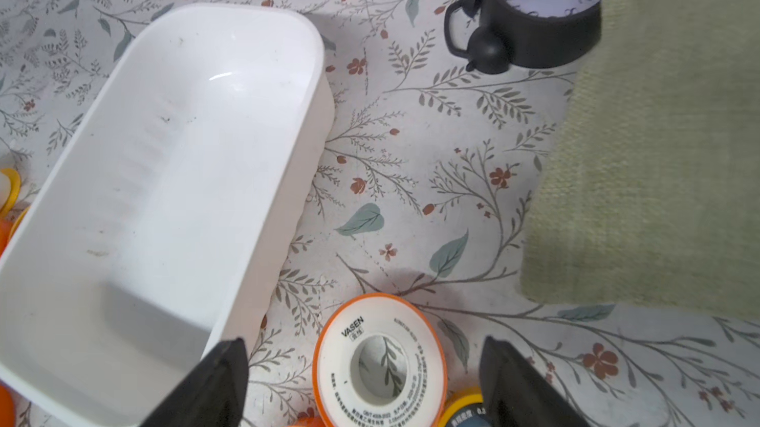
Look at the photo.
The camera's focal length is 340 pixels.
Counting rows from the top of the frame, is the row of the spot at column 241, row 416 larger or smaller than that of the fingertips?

The row number is larger for the spot at column 241, row 416.

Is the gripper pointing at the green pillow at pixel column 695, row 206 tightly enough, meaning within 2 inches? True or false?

false

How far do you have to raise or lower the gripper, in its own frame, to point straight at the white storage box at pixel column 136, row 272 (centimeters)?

The up/down move of the end effector in its own frame that lines it up with the white storage box at pixel column 136, row 272 is 9.4 centimeters down.

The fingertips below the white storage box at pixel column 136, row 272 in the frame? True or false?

True.

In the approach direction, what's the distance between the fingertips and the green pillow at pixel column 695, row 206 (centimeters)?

Along the tool axis, the green pillow at pixel column 695, row 206 sits beyond the tool tip by 3.4 centimeters.

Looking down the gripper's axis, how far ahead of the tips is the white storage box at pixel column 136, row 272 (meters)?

Measured along the approach axis, the fingertips are short of the white storage box at pixel column 136, row 272 by 0.134 meters.

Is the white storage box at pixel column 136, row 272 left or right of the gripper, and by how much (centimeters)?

Taken left-right from the claw, the white storage box at pixel column 136, row 272 is located 17.1 centimeters to the left.

